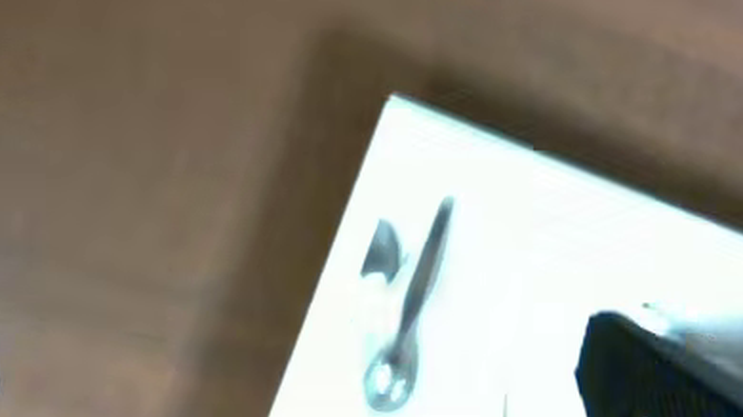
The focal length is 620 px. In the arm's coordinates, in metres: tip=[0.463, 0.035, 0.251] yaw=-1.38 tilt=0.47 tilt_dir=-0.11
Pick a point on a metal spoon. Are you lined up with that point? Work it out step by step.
Metal spoon: at (389, 381)
Where the gripper would land: (222, 184)
Offset right in the picture ≈ 0.097 m
Offset up in the picture ≈ -0.118 m
Picture right, in the arm's axes = (cos(yaw), sin(yaw)) = (cos(-1.38), sin(-1.38)) = (0.190, -0.982)
Picture up, in the arm's axes = (-sin(yaw), cos(yaw)) = (0.982, 0.190)
Move = offset right × picture right + offset up × picture up = 0.097 × (0.190, -0.982) + (-0.118) × (0.982, 0.190) = (-0.097, -0.118) m
New position = tip + move = (0.463, 0.035) + (-0.097, -0.118) = (0.366, -0.083) m
Distance to move = √((-0.097)² + (-0.118)²) = 0.153 m
Lined up (within 0.02 m)? 0.153 ≥ 0.02, so no
